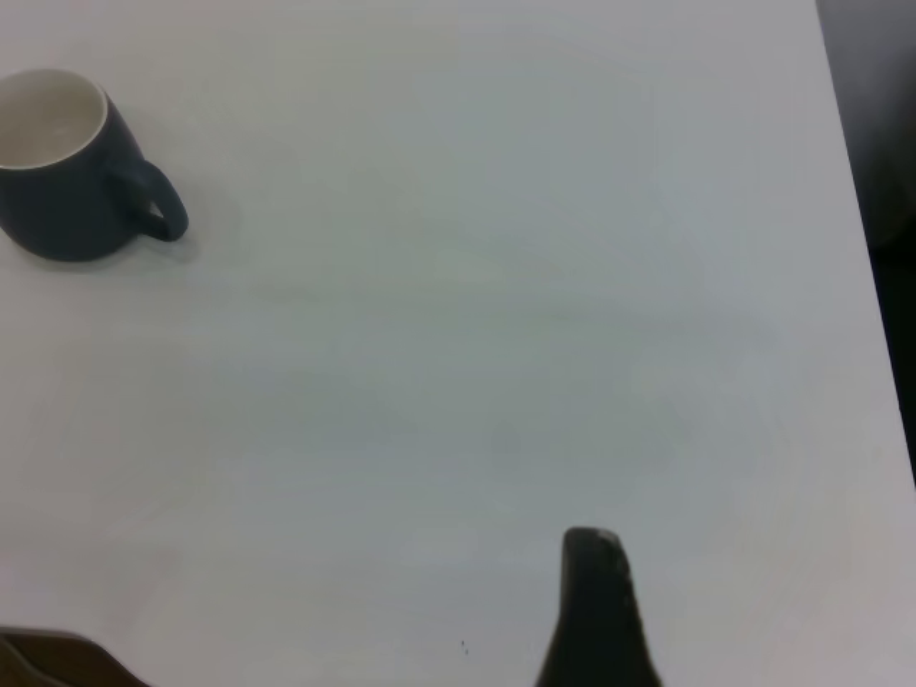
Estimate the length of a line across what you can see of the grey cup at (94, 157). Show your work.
Real size ≈ 10.9 cm
Edges: (94, 85), (94, 259)
Apparent size = 259 - 85 = 174 px
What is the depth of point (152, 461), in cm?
49.6
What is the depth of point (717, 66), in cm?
65.0
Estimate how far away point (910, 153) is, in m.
0.979
